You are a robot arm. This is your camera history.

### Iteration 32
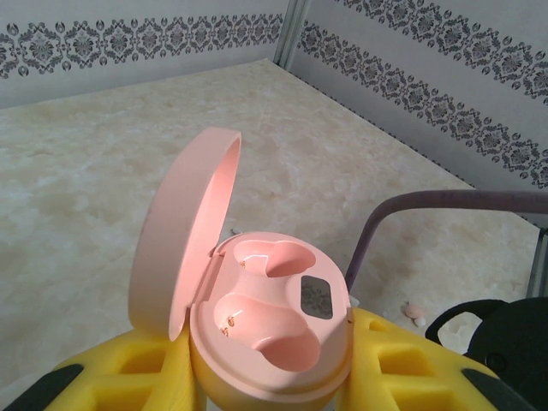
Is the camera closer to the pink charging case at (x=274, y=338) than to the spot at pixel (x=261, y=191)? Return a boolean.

True


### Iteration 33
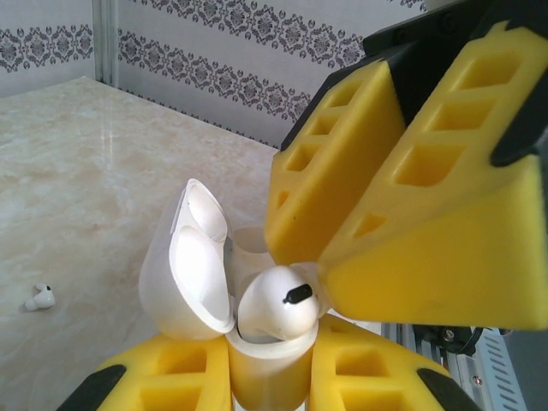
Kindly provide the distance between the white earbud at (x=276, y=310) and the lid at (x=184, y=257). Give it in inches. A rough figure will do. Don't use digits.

One inch.

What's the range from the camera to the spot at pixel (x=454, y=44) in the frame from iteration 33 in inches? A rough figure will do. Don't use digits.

Four inches.

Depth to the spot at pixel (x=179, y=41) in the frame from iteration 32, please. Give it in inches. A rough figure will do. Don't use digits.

Twenty-five inches.

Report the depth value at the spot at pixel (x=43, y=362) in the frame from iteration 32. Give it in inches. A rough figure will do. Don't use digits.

Eleven inches.

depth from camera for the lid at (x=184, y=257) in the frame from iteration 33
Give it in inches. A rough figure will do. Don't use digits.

Three inches.

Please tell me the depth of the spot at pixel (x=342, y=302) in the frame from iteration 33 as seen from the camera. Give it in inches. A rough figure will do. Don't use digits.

Three inches.

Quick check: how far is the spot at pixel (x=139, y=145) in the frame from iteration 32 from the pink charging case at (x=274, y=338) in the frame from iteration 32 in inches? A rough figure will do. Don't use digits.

Eighteen inches.

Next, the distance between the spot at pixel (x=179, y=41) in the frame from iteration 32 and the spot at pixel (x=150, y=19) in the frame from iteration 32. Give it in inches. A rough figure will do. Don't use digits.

Three inches.

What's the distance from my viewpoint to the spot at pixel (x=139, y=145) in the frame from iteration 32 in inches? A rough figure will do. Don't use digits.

Nineteen inches.

